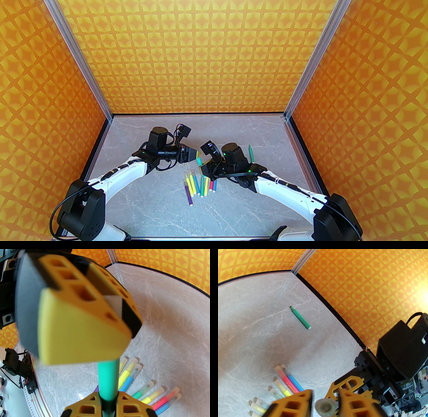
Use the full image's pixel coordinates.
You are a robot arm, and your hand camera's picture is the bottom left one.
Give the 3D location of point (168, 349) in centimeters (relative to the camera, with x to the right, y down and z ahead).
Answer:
(15.5, 2.4, 24.4)

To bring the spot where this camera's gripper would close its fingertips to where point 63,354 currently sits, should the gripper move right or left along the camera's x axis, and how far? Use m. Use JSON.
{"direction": "left", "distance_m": 0.019}

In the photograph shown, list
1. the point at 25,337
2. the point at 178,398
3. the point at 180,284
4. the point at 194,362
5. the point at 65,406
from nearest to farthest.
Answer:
the point at 25,337 → the point at 178,398 → the point at 194,362 → the point at 65,406 → the point at 180,284

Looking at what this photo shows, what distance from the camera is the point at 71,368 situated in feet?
1.002

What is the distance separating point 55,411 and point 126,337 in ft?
1.117

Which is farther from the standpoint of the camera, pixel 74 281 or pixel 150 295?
pixel 150 295

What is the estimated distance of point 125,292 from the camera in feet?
0.257

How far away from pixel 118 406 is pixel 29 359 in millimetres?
469

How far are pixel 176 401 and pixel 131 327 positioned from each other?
0.742 ft

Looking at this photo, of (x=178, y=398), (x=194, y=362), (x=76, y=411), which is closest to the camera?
(x=76, y=411)

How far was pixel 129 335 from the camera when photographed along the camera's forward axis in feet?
0.147

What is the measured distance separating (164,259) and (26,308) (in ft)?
1.877

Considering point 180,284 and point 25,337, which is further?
point 180,284

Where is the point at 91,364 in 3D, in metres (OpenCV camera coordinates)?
(-0.039, 0.068, 0.292)

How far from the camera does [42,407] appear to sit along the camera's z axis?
0.267 metres

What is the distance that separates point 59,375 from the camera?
309mm

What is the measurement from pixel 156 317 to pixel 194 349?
14.9 cm

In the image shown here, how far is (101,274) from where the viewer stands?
70 mm

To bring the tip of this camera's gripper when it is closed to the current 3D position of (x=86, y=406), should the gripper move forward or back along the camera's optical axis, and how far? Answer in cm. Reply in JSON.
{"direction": "back", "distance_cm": 2.3}

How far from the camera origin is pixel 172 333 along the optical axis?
10.17 inches

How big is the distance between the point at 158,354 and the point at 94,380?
0.569 feet

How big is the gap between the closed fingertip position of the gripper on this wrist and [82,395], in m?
0.204

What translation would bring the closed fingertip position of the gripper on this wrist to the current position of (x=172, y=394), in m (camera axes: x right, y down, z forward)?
(0.142, 0.071, 0.093)

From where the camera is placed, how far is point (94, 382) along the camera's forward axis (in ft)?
0.867

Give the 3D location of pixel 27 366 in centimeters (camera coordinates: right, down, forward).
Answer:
(-31.5, 10.7, 34.1)

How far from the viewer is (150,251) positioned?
1.212 ft

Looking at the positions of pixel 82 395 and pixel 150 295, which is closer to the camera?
pixel 82 395
